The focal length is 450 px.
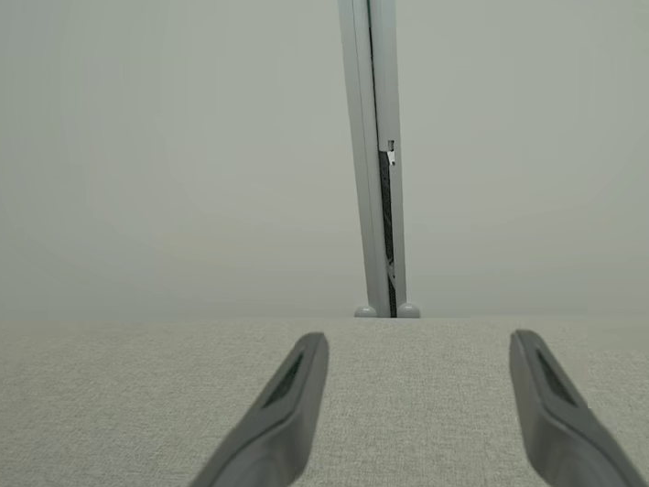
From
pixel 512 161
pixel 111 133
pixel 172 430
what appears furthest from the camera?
pixel 111 133

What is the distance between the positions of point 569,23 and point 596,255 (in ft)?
1.071

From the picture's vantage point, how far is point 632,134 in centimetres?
58.2

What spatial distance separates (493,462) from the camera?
0.791 feet

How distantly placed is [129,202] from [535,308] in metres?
0.669

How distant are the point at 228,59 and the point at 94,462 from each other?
549 mm

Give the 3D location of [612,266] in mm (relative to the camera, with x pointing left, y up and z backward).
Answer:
(-448, -31, -639)

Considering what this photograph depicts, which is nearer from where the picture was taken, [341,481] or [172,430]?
[341,481]

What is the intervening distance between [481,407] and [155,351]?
298mm

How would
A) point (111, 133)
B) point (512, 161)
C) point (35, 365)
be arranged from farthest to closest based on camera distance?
point (111, 133)
point (512, 161)
point (35, 365)

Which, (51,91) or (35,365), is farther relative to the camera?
(51,91)

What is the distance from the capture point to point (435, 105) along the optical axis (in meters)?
0.640

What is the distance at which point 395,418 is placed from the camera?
290 millimetres

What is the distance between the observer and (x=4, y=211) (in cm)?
83.7

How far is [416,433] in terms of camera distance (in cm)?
27.4

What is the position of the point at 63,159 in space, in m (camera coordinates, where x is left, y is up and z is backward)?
(0.392, 0.123, -0.785)

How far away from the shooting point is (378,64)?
0.642 meters

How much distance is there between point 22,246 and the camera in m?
0.852

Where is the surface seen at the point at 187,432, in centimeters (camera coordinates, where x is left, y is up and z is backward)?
(9.2, -12.6, -30.6)

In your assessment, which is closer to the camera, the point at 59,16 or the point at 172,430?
the point at 172,430

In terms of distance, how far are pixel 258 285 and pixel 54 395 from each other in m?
0.422

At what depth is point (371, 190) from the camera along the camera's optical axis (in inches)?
27.36

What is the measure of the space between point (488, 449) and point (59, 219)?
788 mm
